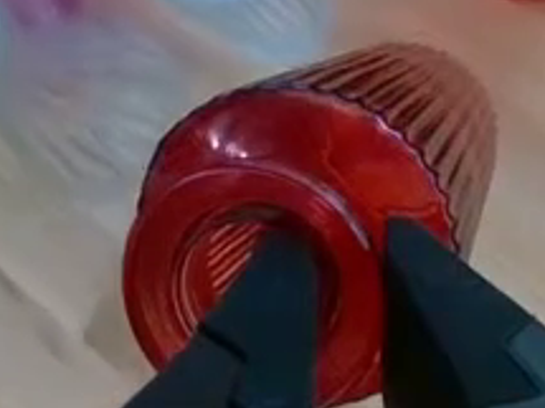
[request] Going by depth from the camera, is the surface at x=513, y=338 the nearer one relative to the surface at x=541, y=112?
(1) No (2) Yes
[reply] (2)
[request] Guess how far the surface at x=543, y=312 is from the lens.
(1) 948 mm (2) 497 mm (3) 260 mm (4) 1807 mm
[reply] (3)
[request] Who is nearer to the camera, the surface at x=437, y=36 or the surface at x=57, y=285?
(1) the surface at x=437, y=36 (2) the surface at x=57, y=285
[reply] (1)
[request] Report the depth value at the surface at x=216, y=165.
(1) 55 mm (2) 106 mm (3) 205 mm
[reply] (2)
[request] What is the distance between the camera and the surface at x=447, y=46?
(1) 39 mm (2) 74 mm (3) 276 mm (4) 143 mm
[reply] (3)
